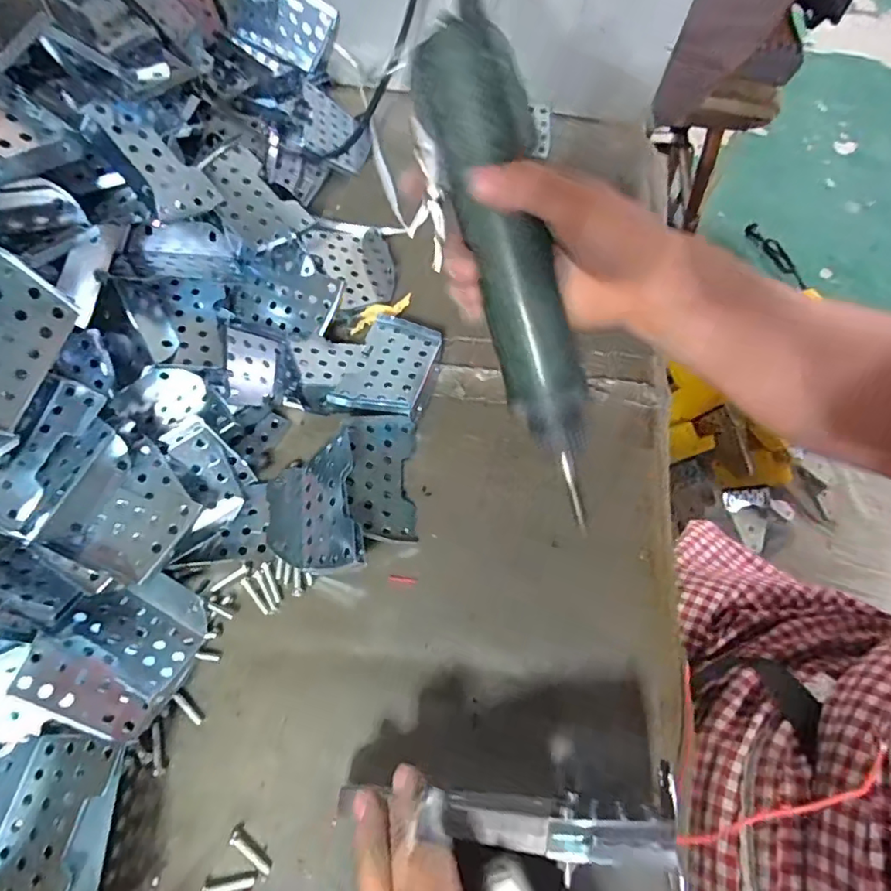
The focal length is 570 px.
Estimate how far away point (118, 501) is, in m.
0.274
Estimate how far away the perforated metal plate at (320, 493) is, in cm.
30.0
